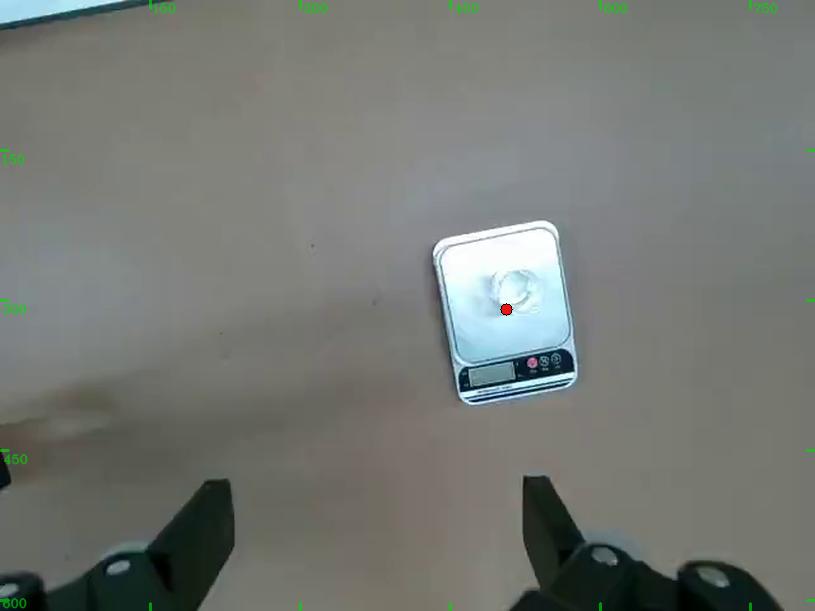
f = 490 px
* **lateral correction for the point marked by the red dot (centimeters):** right 11.8
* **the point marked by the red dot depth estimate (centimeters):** 56.8
